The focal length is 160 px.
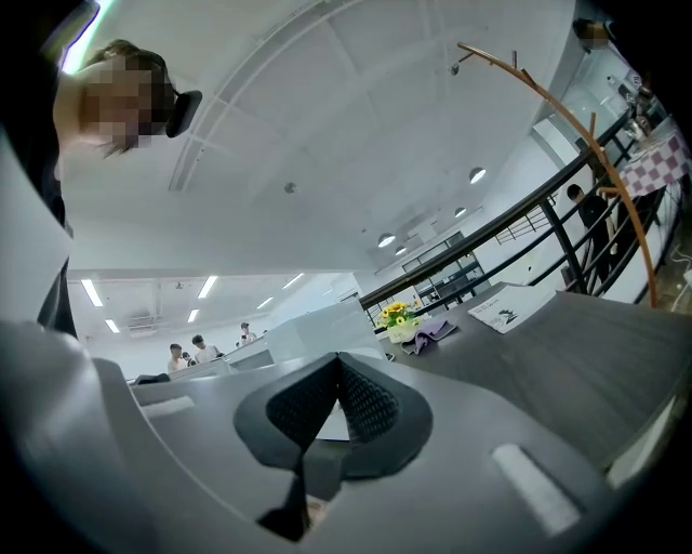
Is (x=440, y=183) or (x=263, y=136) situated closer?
(x=263, y=136)

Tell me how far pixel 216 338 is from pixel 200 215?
16.005 feet

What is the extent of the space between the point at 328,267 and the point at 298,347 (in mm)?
3793

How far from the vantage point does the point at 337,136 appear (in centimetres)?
228.8

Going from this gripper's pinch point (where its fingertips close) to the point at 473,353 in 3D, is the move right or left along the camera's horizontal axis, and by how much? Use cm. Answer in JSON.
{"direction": "right", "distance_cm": 31.3}

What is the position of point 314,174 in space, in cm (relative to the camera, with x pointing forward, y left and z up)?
(279.7, 52.1, 189.7)

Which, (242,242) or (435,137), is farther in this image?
(435,137)

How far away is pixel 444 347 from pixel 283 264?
286.8 centimetres

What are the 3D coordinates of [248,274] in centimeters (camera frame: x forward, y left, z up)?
(237.2, 146.7, 1.2)

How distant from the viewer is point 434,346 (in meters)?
0.452

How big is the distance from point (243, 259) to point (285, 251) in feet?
3.026

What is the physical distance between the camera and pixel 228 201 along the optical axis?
2.309 m

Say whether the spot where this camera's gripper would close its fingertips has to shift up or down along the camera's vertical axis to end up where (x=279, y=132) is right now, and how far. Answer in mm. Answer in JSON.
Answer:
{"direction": "up", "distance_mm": 2125}

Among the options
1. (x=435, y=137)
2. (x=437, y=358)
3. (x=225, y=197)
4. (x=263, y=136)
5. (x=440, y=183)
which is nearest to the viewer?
(x=437, y=358)

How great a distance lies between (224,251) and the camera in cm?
201.4

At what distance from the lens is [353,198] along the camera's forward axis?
3.764 m

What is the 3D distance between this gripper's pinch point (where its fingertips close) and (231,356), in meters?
0.516

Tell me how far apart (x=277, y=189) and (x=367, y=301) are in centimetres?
281.1

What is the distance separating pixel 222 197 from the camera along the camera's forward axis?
2226 millimetres

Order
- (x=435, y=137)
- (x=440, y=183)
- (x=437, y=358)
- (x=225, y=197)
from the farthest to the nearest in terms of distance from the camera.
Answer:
(x=440, y=183) → (x=435, y=137) → (x=225, y=197) → (x=437, y=358)

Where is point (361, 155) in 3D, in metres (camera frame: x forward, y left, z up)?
(2.791, -0.392, 2.353)

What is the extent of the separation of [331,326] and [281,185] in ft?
10.278

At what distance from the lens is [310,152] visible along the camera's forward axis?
2.364 metres

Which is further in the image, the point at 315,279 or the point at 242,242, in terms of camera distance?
the point at 315,279

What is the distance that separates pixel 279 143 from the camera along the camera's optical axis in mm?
2001

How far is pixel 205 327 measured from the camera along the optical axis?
4.651 metres

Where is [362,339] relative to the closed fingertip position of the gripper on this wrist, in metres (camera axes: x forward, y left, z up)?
(0.310, -0.063, -0.117)
